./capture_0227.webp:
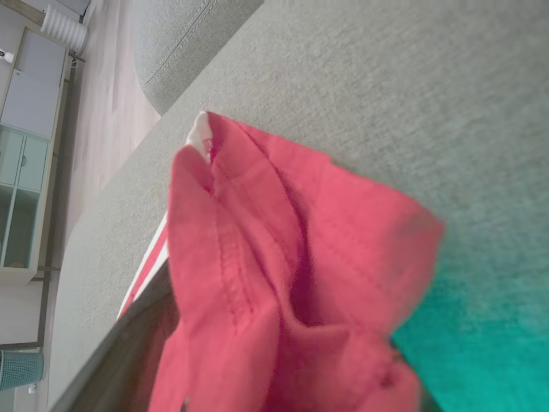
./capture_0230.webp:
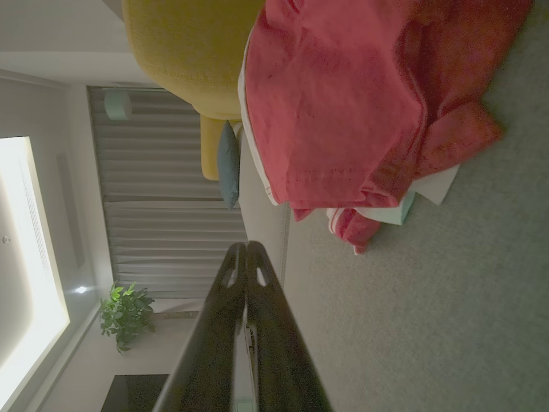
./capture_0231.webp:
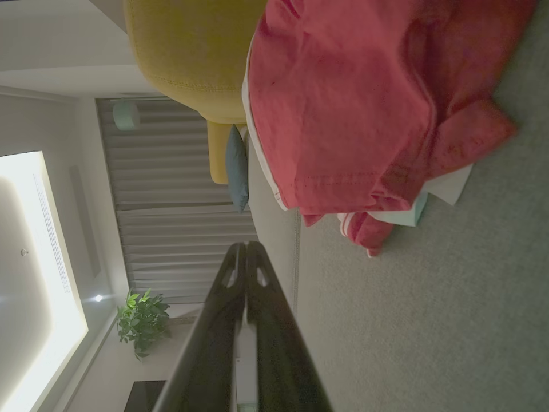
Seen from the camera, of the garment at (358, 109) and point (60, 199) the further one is point (60, 199).
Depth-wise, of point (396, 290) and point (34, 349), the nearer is point (396, 290).
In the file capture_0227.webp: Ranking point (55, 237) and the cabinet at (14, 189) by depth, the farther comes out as point (55, 237).
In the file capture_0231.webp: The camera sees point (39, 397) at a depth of 2.25 m.
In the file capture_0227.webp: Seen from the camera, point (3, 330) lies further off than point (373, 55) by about 1.44 m.
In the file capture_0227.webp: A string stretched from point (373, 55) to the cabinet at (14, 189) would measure 2.35 m.
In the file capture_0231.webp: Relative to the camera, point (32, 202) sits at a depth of 2.46 m.
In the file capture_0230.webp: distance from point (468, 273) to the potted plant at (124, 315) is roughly 3.92 m
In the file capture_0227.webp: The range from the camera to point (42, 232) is 1.68 m.
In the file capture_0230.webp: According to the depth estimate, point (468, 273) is 0.14 m from the camera.
